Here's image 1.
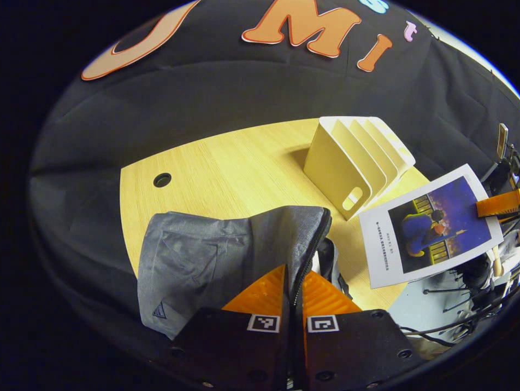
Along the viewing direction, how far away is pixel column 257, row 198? 44.1 cm.
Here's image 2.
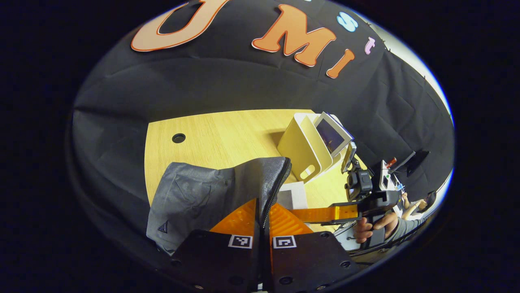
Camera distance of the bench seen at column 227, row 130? 55.9 cm.
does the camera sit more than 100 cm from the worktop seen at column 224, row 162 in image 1 No.
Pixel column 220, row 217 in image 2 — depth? 29.4 cm.
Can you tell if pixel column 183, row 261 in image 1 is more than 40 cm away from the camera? No.
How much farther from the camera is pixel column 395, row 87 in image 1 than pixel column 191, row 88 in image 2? 24.9 cm.
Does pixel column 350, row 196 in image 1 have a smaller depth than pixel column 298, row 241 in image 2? No.
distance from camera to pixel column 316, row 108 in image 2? 100.3 cm.
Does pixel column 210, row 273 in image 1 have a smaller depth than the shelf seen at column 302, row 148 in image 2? Yes.
